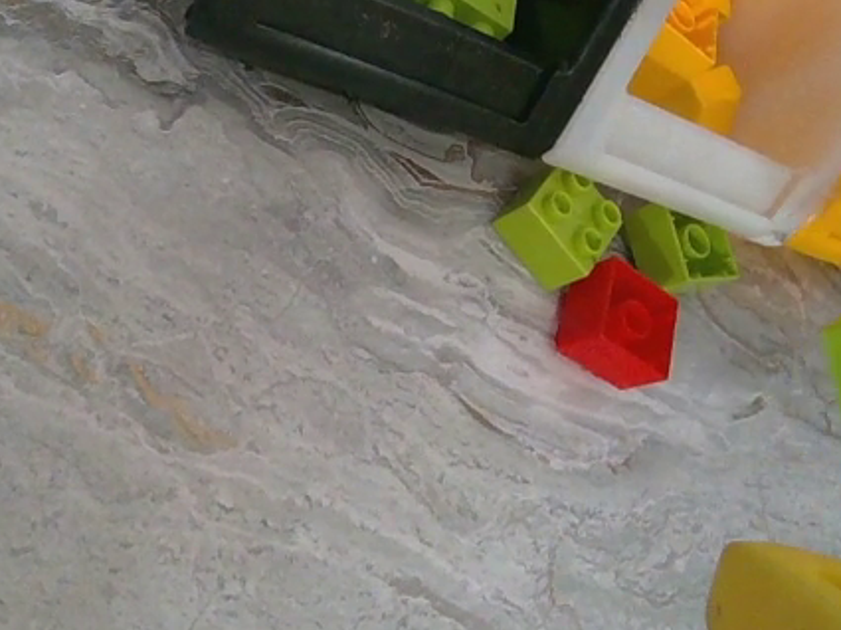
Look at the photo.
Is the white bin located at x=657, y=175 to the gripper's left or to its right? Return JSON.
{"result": "right"}

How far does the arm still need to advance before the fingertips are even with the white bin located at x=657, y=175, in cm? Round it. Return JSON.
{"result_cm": 19}

